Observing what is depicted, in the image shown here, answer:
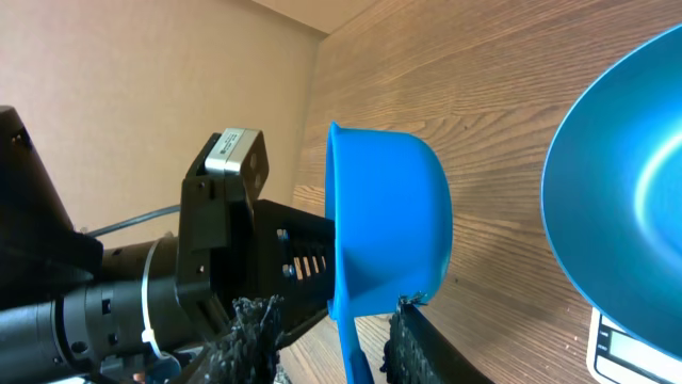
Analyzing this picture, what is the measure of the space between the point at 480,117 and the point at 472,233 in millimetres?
135

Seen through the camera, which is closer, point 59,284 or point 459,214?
point 59,284

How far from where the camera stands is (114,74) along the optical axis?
694 millimetres

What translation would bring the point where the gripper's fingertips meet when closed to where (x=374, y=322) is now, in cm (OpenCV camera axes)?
(5.5, 16.4, 42.4)

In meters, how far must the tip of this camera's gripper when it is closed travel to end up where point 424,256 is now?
0.04

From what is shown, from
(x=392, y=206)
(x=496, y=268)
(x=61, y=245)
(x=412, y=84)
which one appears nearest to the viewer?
(x=392, y=206)

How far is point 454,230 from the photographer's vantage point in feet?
1.35

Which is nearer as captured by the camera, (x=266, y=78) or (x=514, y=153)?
(x=514, y=153)

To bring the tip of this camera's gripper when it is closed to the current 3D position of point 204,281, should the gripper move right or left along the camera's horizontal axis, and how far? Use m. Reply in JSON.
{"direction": "left", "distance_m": 0.048}

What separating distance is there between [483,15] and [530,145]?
18.7 cm

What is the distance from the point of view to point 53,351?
0.14 meters

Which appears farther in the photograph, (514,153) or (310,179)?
(310,179)

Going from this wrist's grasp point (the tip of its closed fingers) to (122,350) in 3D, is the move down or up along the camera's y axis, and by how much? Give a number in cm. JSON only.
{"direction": "down", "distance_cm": 3.2}

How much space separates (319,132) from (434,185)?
695mm

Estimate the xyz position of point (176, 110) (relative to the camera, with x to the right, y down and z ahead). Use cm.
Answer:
(-35.5, -17.6, 75.6)

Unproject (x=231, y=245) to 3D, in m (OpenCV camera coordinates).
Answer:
(-0.044, 0.023, 0.144)

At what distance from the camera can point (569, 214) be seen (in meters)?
0.22

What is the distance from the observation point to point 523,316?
324 millimetres

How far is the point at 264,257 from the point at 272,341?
7.8 cm

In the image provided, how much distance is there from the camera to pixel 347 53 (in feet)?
2.41

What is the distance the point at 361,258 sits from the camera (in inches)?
4.63

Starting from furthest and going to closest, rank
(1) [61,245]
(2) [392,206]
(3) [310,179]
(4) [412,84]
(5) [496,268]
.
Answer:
(3) [310,179] > (4) [412,84] > (5) [496,268] > (1) [61,245] > (2) [392,206]

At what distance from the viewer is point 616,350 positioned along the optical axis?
24.6 cm

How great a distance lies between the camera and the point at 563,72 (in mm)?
325

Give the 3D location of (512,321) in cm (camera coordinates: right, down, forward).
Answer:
(16.9, 12.7, 33.3)

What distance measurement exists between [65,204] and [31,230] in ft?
2.34

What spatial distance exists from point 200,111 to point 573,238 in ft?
2.48
